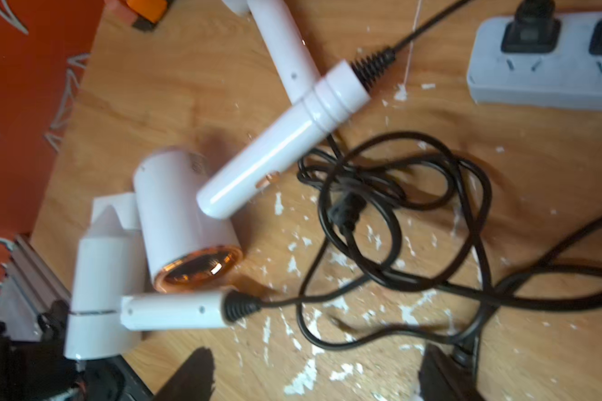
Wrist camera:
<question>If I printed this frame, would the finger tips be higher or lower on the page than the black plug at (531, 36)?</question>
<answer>lower</answer>
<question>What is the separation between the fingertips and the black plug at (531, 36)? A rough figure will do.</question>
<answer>196 mm</answer>
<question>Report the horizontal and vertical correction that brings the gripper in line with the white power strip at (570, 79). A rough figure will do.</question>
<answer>right: 141 mm / up: 63 mm</answer>
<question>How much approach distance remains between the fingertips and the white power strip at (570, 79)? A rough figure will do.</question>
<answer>118 mm</answer>
